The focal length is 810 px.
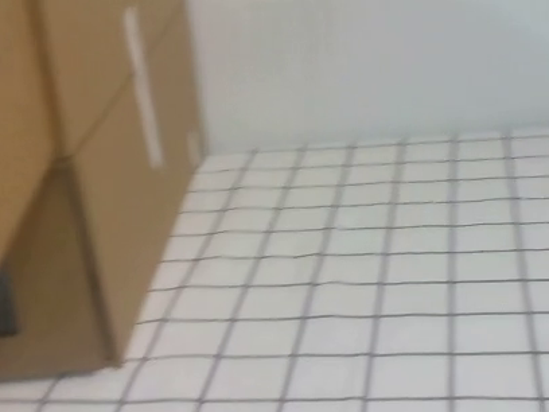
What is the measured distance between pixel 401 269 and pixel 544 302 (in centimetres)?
10.0

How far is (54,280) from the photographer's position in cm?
47.1

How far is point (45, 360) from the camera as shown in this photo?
0.495 m

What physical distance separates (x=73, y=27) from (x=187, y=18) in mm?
285

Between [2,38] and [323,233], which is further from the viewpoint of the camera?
[323,233]

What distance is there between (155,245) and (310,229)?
0.388 ft

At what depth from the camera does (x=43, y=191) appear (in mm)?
446

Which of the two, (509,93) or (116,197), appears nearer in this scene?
(116,197)

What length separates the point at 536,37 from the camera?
2.331ft

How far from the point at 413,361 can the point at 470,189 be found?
0.224 m

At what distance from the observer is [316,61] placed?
744 millimetres

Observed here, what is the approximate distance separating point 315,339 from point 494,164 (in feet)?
0.895

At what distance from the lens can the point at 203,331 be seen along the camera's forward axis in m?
0.524

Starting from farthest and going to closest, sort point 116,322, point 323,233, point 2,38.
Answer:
point 323,233 → point 116,322 → point 2,38

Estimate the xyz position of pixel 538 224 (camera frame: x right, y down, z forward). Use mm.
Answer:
(194, 13, 589)

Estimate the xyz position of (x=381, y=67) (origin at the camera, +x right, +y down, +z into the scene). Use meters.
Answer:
(0.097, -0.126, 0.739)

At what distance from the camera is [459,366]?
0.459m

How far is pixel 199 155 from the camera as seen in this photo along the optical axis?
2.515ft

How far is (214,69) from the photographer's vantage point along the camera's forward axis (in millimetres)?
758

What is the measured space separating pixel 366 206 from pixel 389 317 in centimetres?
15.4

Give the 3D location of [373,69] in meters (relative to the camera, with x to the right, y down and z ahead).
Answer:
(0.090, -0.125, 0.741)

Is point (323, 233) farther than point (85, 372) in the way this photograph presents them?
Yes

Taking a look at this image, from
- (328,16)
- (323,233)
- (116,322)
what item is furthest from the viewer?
(328,16)
